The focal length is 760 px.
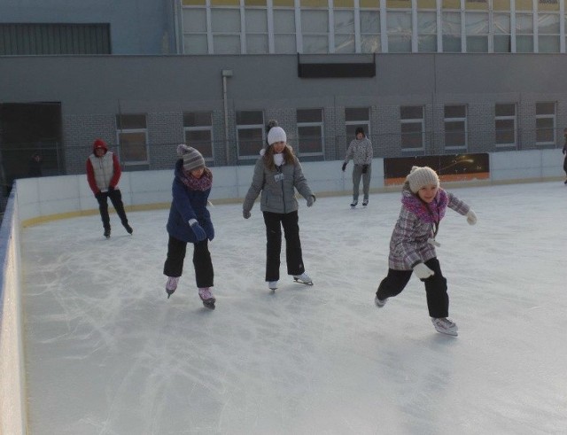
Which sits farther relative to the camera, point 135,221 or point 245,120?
point 245,120

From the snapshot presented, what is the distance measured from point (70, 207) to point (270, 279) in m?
10.3

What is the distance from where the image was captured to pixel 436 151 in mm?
22641

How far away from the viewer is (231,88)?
73.4 feet

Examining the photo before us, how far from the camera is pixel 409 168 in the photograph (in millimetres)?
19703

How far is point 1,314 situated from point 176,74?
20189 millimetres

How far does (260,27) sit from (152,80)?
3.99 meters

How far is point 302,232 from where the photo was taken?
10.9 meters

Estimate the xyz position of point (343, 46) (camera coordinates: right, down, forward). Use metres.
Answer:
(1.89, -5.41, 24.19)

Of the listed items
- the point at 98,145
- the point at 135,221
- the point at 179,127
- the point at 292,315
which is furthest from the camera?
the point at 179,127

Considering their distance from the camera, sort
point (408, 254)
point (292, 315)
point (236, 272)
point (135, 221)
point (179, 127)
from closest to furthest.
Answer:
1. point (408, 254)
2. point (292, 315)
3. point (236, 272)
4. point (135, 221)
5. point (179, 127)

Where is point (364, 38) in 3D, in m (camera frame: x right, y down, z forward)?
(2.59, -5.72, 24.44)

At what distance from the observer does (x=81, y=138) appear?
20938mm

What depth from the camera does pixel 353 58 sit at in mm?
23547

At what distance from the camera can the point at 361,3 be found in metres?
24.3

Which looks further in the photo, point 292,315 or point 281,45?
point 281,45

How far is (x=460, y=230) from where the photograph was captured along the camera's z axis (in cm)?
1038

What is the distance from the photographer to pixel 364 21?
2442 cm

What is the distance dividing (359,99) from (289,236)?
688 inches

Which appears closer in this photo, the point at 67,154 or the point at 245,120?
the point at 67,154

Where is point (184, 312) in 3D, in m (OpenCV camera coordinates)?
(-0.76, 0.73, 5.87)

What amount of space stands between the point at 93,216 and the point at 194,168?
10443 mm

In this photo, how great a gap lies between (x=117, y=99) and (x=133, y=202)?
5.05 meters
